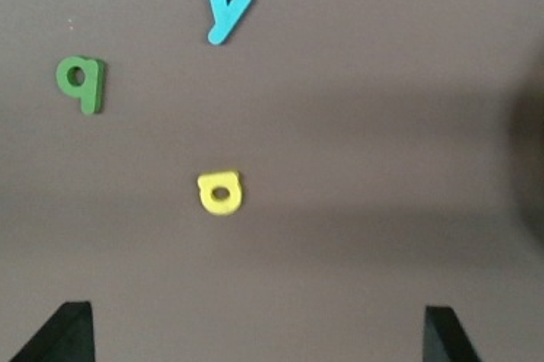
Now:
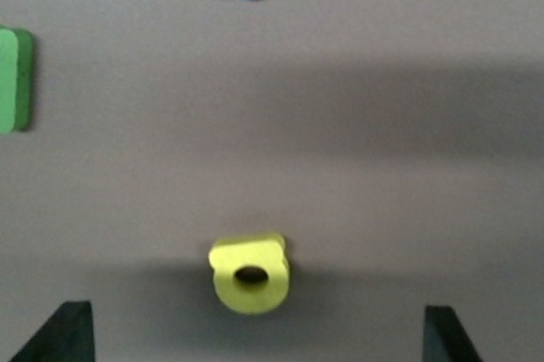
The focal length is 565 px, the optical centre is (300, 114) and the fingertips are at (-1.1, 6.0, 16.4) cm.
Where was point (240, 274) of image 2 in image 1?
[215, 191]
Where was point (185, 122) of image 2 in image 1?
[184, 110]
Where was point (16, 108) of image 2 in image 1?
[95, 101]
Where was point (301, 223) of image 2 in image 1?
[249, 165]
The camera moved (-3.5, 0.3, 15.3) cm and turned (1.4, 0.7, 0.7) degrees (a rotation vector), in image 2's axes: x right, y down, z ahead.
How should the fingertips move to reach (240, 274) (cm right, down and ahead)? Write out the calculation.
Same point in image 1: (215, 191)
Lens distortion: small
Corrected for the turn = (215, 191) rotated by (-1.4, -0.7, -0.7) degrees = (209, 206)
Shift in y = 206 - 274 = -68 px
Pixels from centre = 206 - 114 = 92 px
Depth = (focal length × move down - pixels from centre × move ahead) / shift = (565 × 0.3 - 92 × 15.3) / (-68) = (169.5 - 1407.6) / (-68) = -1238.1 / (-68) = 18.2 cm
Right of the camera = (x - centre x) × depth / focal length = (240 - 300) × 18.2 / 565 = -1.9 cm
Down from the camera = (y - centre y) × depth / focal length = (274 - 114) × 18.2 / 565 = 5.2 cm
From the fingertips = (right, down, depth) - fingertips = (-1.9, 5.2, 18.2) - (-1.1, 6.0, 16.4) = (-0.8, -0.8, 1.8) cm
Between the fingers? no
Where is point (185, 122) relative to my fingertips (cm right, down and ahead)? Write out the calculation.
Same point in image 1: (184, 110)
Lens distortion: small
Corrected for the turn = (184, 110) rotated by (-1.4, -0.7, -0.7) degrees = (177, 125)
Shift in x = 177 - 185 = -8 px, too small to triangulate
Depth by eye ≈ 17.8 cm
Right of the camera = (x - centre x) × depth / focal length = (185 - 300) × 17.8 / 565 = -3.6 cm
Down from the camera = (y - centre y) × depth / focal length = (122 - 114) × 17.8 / 565 = 0.3 cm
From the fingertips = (right, down, depth) - fingertips = (-3.6, 0.3, 17.8) - (-1.1, 6.0, 16.4) = (-2.5, -5.7, 1.4) cm
Between the fingers? no
